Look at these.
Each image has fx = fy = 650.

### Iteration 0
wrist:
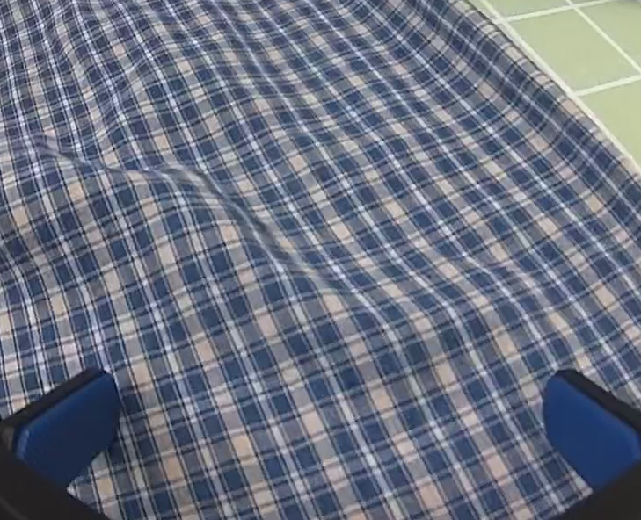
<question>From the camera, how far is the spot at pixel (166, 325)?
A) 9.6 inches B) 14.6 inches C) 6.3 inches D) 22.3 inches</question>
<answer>C</answer>
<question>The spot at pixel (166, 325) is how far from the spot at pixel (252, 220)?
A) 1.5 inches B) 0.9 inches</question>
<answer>A</answer>
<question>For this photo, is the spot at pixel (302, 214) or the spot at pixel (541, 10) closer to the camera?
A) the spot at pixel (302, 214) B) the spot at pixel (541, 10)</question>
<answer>A</answer>
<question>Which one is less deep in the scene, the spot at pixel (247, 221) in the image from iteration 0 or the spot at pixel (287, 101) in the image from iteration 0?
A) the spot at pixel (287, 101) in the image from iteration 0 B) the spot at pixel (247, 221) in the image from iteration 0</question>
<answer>B</answer>

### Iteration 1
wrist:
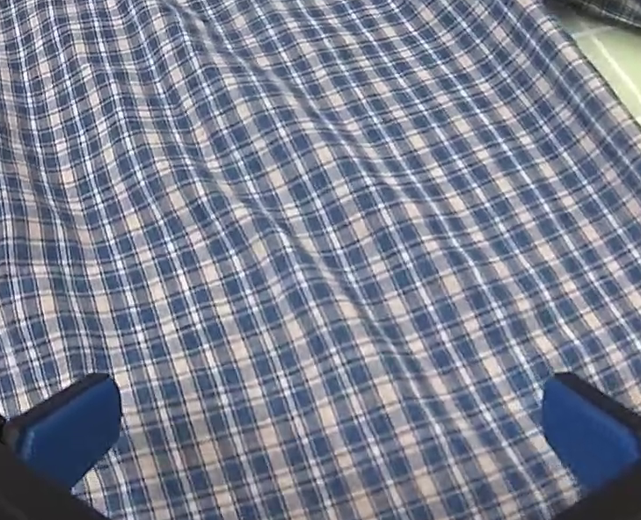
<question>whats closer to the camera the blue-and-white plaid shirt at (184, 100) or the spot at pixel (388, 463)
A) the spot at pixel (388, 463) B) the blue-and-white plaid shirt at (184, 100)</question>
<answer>A</answer>
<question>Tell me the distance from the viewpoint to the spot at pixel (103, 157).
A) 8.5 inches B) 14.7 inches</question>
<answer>A</answer>
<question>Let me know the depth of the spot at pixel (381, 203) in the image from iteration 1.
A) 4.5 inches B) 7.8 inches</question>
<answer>B</answer>
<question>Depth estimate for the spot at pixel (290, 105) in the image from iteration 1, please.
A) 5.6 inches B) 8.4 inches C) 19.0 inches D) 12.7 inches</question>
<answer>B</answer>

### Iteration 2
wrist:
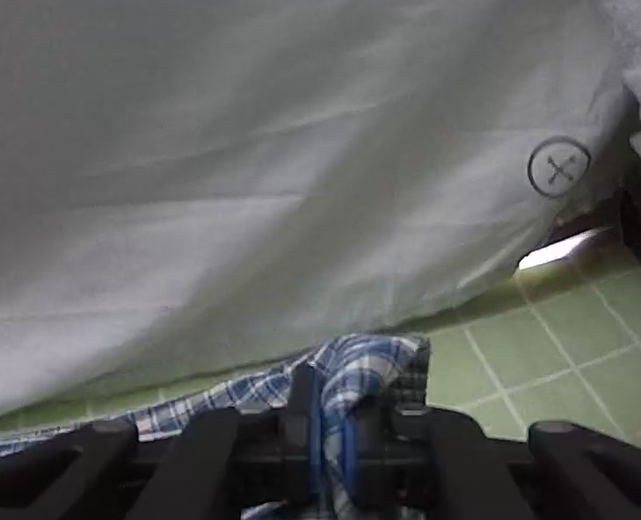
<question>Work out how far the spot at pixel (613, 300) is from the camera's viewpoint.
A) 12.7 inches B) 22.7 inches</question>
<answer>A</answer>

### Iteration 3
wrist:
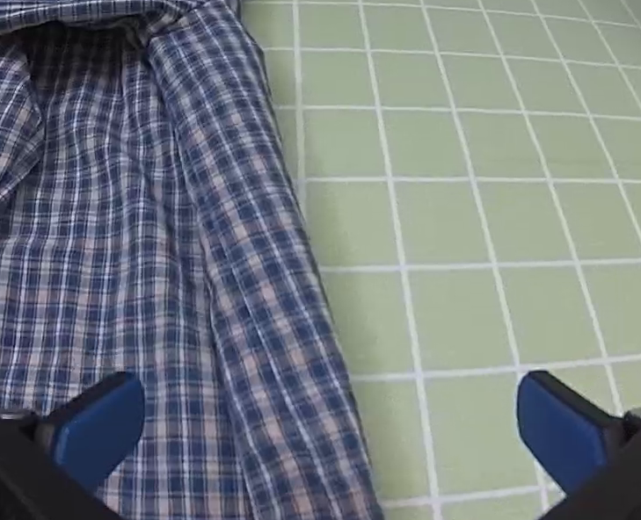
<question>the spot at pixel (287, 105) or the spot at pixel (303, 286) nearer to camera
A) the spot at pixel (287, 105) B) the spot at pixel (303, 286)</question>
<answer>B</answer>
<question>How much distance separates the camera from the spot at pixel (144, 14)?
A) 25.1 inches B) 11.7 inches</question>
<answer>B</answer>
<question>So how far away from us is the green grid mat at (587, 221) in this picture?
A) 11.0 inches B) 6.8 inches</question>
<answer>A</answer>
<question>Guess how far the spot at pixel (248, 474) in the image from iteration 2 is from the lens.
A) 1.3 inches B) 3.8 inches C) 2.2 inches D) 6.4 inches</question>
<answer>B</answer>
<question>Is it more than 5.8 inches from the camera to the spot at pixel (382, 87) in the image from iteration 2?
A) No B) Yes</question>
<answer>B</answer>

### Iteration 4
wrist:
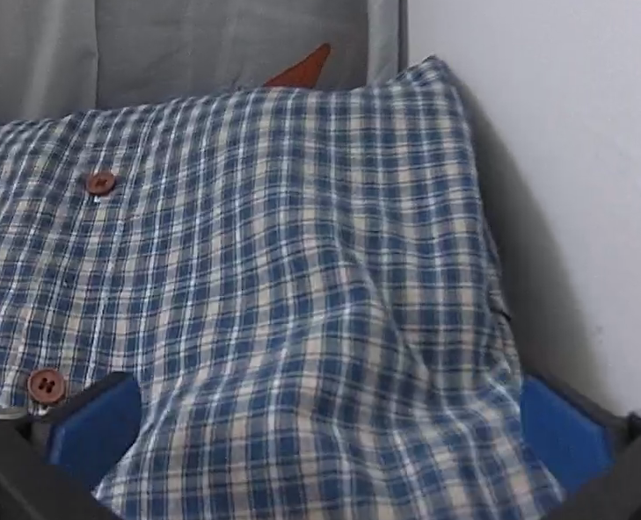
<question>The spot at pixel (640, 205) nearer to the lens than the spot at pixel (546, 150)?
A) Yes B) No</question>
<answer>A</answer>
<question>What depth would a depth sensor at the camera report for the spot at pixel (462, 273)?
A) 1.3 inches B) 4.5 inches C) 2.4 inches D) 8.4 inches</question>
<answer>D</answer>
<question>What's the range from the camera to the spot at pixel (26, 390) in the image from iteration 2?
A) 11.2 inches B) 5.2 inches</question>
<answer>A</answer>
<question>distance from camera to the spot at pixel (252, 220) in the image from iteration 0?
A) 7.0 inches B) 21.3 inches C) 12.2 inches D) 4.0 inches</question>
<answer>A</answer>
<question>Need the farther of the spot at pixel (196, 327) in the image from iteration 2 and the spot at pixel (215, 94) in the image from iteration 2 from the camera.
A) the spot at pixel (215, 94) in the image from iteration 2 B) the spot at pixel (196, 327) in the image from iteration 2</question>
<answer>B</answer>
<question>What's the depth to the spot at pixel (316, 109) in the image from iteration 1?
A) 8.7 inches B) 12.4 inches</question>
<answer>A</answer>
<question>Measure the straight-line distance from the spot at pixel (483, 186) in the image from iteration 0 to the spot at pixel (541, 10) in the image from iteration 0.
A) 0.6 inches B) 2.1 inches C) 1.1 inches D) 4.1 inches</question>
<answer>D</answer>
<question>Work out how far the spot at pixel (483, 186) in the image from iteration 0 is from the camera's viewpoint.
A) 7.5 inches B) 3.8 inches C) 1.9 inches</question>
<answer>A</answer>
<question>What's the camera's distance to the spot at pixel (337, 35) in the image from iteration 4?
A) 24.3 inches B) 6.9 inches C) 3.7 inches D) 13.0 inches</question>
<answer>D</answer>
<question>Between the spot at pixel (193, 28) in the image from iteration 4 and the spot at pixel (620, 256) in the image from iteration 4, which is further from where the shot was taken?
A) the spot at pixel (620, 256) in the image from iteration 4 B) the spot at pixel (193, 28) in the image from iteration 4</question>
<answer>B</answer>
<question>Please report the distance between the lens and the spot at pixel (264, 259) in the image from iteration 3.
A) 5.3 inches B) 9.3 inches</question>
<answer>B</answer>
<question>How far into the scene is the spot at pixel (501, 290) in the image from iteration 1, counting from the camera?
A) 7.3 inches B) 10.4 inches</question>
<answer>A</answer>
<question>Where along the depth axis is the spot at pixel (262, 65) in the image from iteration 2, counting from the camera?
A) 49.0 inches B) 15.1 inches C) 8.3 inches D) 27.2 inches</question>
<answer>C</answer>
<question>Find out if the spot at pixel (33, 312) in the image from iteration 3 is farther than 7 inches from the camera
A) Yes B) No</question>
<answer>A</answer>
